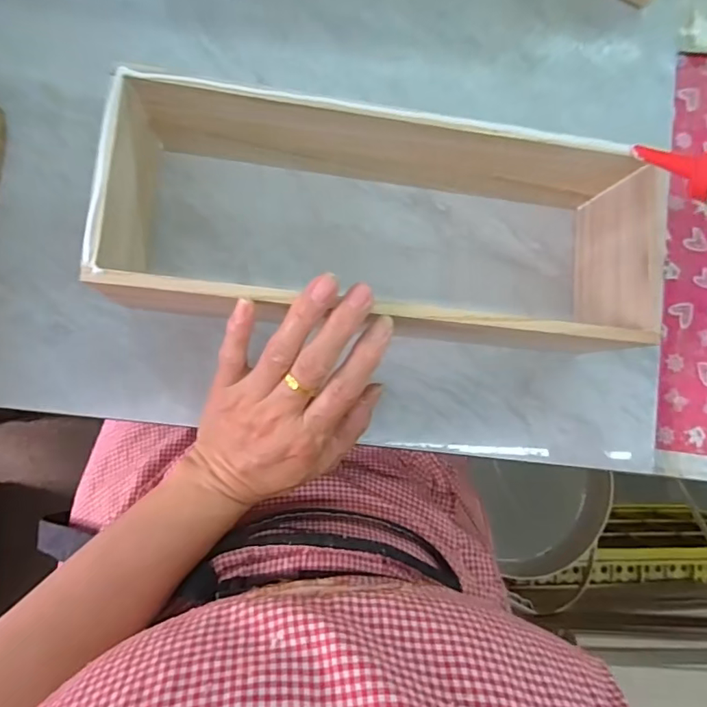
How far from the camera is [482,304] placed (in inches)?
15.29

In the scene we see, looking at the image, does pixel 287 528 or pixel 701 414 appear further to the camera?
pixel 701 414

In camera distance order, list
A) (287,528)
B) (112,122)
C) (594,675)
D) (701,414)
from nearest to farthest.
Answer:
(594,675)
(112,122)
(287,528)
(701,414)

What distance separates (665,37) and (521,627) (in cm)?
49.2

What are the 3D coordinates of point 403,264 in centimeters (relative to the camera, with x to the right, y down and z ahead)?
(3.8, -6.8, 38.6)

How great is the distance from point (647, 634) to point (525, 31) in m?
0.643

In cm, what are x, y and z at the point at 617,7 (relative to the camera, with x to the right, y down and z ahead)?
(22.6, -29.7, 43.7)

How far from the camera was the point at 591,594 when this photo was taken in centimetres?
68.1

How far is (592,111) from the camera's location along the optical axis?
42.3 cm

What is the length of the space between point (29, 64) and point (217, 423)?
0.956 feet

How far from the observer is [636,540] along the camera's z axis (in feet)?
2.858

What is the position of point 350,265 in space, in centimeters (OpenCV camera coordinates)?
(-0.2, -6.5, 37.7)

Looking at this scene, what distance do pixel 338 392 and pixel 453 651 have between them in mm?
136

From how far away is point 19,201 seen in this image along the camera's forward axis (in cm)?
35.1

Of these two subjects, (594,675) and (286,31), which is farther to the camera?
(286,31)

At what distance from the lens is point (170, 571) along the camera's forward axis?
0.302 m

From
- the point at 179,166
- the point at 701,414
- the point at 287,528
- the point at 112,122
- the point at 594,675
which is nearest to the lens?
the point at 594,675

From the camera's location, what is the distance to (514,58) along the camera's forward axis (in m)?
0.415

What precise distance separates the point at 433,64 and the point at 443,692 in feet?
1.353

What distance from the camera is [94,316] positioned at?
35.9 centimetres

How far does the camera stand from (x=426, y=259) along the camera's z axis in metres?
0.389

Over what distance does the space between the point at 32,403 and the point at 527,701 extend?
333 mm
